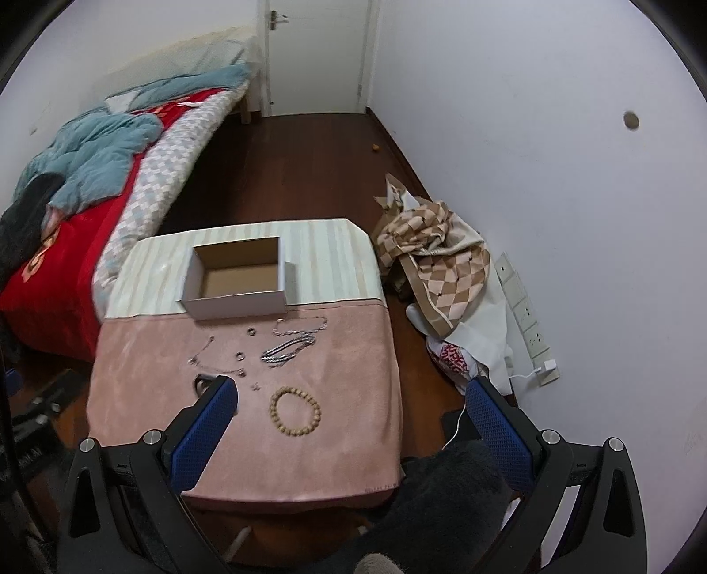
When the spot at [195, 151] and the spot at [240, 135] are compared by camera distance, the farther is the spot at [240, 135].
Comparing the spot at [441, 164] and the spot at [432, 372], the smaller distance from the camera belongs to the spot at [432, 372].
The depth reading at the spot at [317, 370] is 41.2cm.
